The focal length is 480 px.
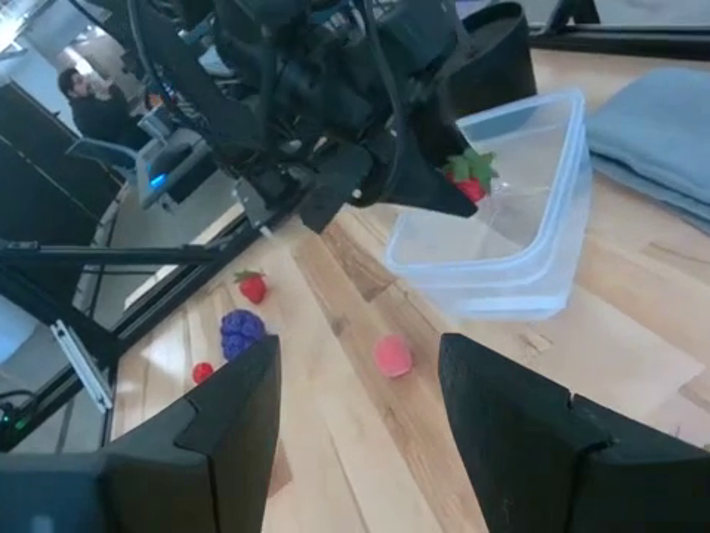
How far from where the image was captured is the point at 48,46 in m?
3.699

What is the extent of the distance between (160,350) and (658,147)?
0.611 m

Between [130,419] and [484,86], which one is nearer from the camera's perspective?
[484,86]

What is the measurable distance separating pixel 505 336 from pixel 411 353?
0.251 ft

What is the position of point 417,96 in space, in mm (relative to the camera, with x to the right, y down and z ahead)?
(40, -111, 320)

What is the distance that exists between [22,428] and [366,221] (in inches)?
25.15

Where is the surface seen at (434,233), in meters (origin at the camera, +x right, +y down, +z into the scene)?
(0.063, -0.027, 0.398)

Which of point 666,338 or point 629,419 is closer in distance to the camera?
point 629,419

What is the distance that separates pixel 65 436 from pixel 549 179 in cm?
69.4

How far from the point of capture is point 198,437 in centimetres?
6.0

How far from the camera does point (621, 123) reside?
40.9cm

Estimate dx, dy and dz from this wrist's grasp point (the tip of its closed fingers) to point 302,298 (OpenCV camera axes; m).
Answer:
(-0.062, 0.017, 0.434)

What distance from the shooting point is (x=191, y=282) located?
0.711m

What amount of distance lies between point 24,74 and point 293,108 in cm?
465.0

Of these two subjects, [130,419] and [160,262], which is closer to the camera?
[130,419]

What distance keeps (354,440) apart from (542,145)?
0.284 metres

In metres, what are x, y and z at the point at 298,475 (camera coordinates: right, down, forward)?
(-0.046, 0.168, 0.381)

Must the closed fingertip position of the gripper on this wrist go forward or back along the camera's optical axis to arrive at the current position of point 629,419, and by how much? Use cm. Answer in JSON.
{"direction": "back", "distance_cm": 4.1}

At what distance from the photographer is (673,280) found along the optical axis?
0.321m

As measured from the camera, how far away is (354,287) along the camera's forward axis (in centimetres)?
50.3

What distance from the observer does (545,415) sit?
2.73 inches

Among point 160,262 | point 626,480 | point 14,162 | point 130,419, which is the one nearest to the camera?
point 626,480

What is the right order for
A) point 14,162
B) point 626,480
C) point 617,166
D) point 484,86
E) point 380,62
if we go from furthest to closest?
point 14,162
point 484,86
point 617,166
point 380,62
point 626,480

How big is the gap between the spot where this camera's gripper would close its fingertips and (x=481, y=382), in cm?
3.2

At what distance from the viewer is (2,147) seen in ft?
11.649

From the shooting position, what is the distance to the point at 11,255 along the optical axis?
596 millimetres

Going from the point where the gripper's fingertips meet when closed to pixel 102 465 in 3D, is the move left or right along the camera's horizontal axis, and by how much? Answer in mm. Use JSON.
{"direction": "left", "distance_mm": 20}
